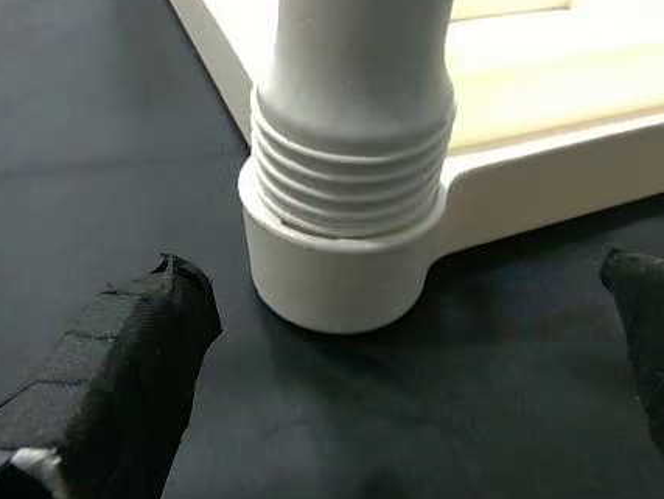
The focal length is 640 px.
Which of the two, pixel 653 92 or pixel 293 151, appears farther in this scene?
pixel 653 92

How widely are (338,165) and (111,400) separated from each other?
2.85 inches

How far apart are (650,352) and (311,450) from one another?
0.09 meters

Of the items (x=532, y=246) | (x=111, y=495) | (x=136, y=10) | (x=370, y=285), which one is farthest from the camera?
(x=136, y=10)

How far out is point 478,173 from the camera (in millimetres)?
164

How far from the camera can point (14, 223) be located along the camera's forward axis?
212mm

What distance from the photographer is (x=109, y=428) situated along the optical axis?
69 millimetres

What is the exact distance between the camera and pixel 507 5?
335 millimetres

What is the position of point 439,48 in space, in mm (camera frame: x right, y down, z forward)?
(22, -40, 123)

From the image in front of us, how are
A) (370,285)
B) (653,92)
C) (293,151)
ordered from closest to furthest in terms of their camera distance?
(293,151) < (370,285) < (653,92)

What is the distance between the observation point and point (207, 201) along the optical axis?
0.22 metres

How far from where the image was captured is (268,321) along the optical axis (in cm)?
18.2

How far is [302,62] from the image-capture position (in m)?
0.12

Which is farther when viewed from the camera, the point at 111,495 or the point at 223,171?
the point at 223,171

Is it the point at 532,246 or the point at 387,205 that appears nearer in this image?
the point at 387,205

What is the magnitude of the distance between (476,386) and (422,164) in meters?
0.07

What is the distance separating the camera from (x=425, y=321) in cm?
18.3

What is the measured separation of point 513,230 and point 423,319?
0.133 ft

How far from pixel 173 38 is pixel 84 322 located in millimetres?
273

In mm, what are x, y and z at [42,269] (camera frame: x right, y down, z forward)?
(-87, 6, 196)

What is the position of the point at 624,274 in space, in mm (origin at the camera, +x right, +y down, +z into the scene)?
(47, 4, 98)

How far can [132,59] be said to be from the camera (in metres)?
0.30

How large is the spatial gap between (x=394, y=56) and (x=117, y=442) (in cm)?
8.2
